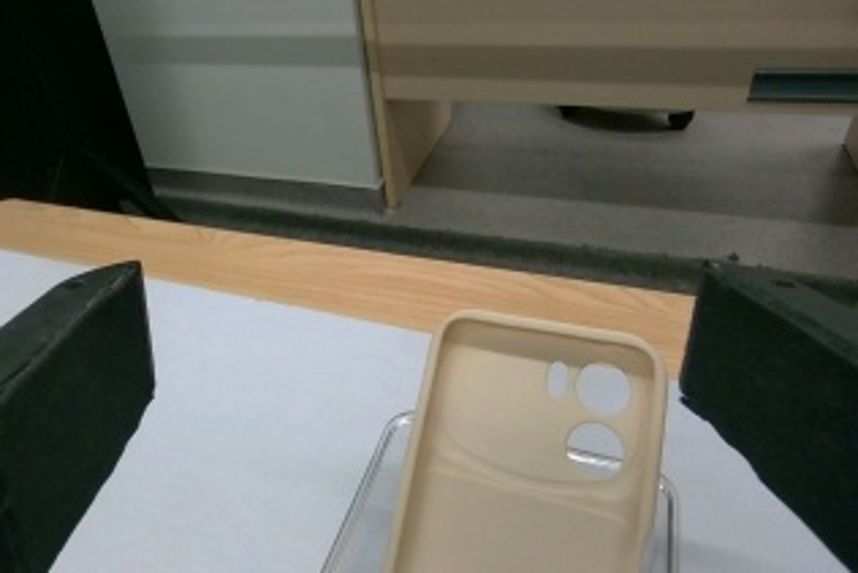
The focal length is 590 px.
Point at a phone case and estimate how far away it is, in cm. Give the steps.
Pixel: (525, 452)
Opposite edges: (410, 439), (658, 470)
Span in the image = √((658 − 410)² + (470 − 439)²) = 250 px
True span ≈ 8.2 cm
Depth = focal length × true span ÷ span in the image = 590 × 8.2 ÷ 250 = 19.4 cm
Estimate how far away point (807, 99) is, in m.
1.115
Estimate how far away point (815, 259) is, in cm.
128.5
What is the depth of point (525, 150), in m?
1.830
